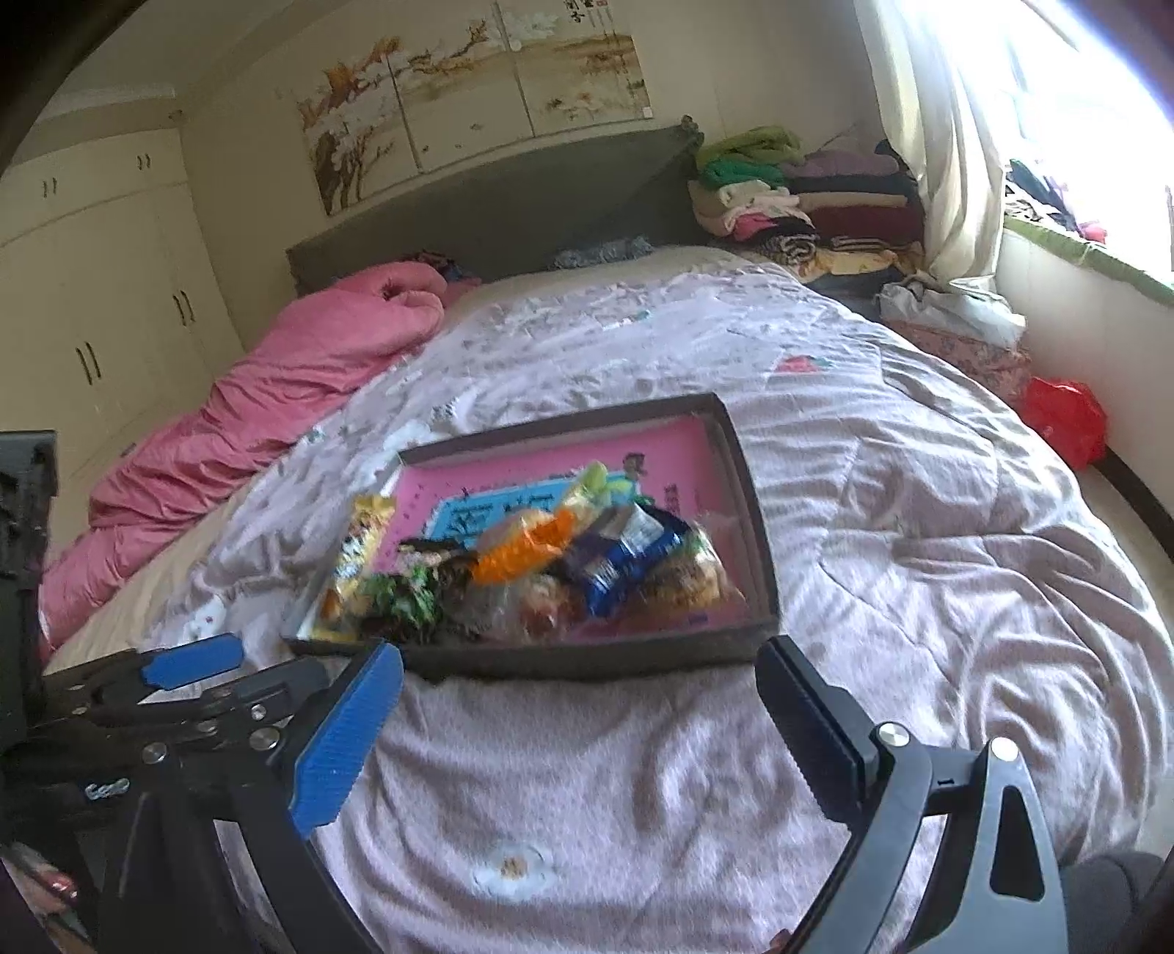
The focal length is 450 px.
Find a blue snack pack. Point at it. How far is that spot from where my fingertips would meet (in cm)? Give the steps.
Where the fingertips would meet: pixel (585, 637), depth ≈ 12.9 cm
Blue snack pack: pixel (613, 555), depth ≈ 21.0 cm
Ahead = object depth - fingertip depth = 21.0 - 12.9 = 8.1 cm
Right of the fingertips ≈ 1.4 cm
Down from the fingertips ≈ -1.7 cm
Distance = √(ahead² + right² + down²) = √(8.1² + 1.4² + (-1.7)²) = 8.4 cm
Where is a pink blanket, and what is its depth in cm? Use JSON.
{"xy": [340, 336], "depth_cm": 73.7}
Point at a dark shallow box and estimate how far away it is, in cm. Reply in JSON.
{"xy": [703, 643], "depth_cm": 19.1}
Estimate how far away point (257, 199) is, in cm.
166.5
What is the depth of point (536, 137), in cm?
163.0
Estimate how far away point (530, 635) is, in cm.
21.5
